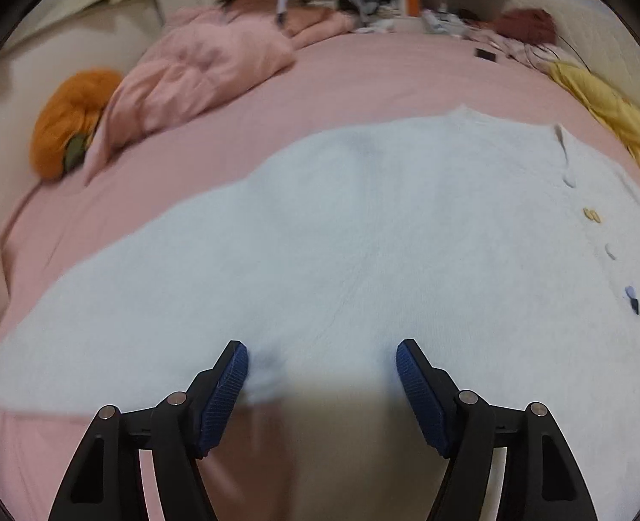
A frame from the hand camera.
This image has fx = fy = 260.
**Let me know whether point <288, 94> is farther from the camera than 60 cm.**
No.

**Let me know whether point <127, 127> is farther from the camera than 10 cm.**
Yes.

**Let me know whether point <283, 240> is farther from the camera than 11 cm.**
Yes.

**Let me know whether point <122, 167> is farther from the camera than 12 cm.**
Yes.

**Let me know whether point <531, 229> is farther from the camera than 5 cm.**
Yes.

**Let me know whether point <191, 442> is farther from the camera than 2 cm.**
Yes.

